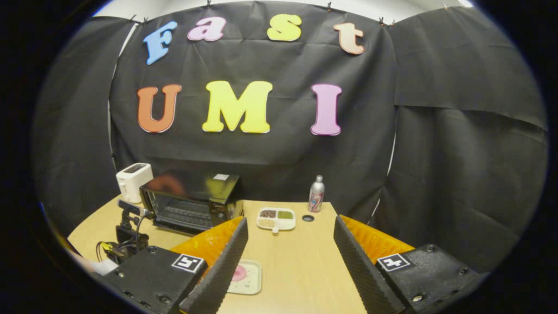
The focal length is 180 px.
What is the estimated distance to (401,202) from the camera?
29.41 inches

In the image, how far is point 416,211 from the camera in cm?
61.8

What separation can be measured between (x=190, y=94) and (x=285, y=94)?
52.0cm

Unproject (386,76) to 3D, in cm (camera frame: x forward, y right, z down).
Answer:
(79.1, 64.5, -55.1)

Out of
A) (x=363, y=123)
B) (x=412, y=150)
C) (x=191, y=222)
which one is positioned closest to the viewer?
(x=191, y=222)

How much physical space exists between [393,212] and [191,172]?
3.539 feet

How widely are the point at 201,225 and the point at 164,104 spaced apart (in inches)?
29.95

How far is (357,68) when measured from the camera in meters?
0.784

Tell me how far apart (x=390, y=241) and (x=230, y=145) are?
853mm

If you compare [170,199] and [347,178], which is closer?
[170,199]

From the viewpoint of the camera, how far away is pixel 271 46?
776 millimetres

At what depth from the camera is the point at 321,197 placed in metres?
0.730

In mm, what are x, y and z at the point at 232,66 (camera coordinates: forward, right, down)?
(791, -258, -545)

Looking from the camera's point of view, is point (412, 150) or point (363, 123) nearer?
point (412, 150)

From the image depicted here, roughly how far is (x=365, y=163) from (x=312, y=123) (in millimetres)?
402

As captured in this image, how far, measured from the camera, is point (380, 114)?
2.748 ft

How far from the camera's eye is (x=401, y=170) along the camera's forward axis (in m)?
0.788

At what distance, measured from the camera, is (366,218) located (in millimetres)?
977

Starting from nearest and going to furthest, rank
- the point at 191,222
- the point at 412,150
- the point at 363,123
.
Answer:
1. the point at 191,222
2. the point at 412,150
3. the point at 363,123

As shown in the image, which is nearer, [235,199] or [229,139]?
[235,199]

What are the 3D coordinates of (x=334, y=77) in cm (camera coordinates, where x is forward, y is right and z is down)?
(81.0, 29.4, -48.8)

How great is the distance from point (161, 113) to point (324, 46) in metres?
1.031

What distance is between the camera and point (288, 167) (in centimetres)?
89.3
